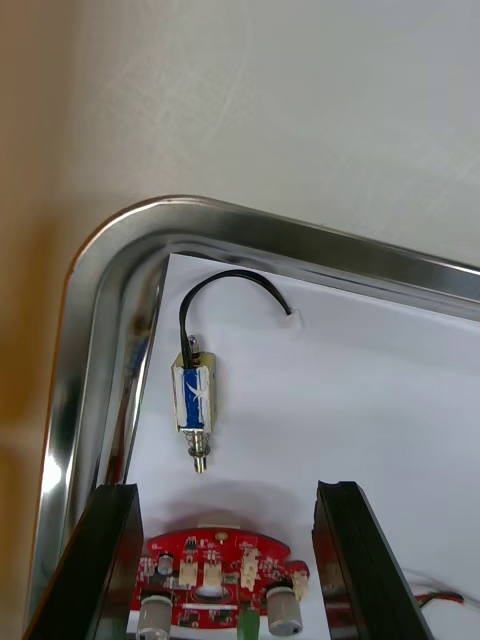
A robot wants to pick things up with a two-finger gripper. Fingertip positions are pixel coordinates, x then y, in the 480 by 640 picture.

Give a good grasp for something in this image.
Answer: [[147, 387], [243, 378]]

